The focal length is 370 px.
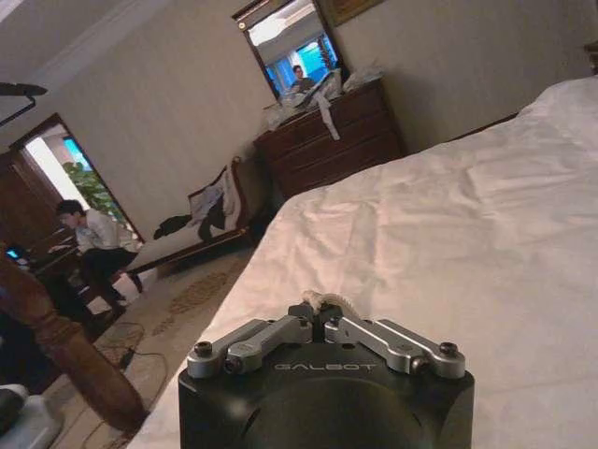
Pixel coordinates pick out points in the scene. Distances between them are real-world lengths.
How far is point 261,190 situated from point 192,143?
102.4cm

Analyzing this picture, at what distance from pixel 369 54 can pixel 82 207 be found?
10.143 feet

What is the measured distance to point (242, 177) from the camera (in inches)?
125.17

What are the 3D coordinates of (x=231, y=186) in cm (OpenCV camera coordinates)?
(-55.6, -35.4, 321.1)

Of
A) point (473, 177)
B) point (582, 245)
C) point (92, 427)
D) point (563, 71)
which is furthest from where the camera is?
point (563, 71)

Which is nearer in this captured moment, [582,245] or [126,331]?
[582,245]

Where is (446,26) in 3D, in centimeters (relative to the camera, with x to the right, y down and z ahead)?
(124.4, -164.7, 297.9)

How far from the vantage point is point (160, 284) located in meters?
3.949

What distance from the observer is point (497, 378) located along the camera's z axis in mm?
490

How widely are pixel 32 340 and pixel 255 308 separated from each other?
2.787 metres

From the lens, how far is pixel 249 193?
10.767ft

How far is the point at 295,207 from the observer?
1.655 meters

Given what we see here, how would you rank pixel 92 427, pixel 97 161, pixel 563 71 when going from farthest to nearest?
pixel 97 161 → pixel 563 71 → pixel 92 427

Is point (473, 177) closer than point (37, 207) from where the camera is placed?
Yes

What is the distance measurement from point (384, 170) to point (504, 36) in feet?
7.599

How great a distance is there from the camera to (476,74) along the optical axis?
3.075 m

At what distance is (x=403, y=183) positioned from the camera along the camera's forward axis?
1.300m

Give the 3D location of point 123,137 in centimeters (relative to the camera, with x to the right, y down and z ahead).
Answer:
(-192.4, -100.3, 409.7)

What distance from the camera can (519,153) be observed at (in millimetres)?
1090

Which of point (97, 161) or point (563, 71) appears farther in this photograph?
point (97, 161)

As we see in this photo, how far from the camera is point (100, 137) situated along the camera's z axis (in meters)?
4.160

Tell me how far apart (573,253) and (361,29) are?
3.058 m

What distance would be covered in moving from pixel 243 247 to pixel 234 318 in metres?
2.778
